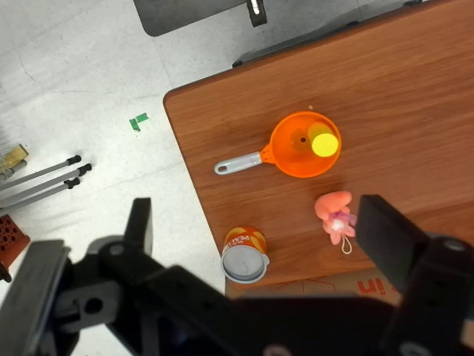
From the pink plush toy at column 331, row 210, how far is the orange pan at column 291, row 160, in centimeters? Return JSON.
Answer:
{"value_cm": 9.0}
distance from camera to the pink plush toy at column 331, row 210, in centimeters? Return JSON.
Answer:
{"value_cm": 53.8}
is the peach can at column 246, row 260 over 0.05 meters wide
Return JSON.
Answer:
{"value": true}
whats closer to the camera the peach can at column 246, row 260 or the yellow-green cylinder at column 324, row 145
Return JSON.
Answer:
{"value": "yellow-green cylinder"}
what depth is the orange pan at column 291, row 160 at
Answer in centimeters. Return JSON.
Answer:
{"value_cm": 53.7}
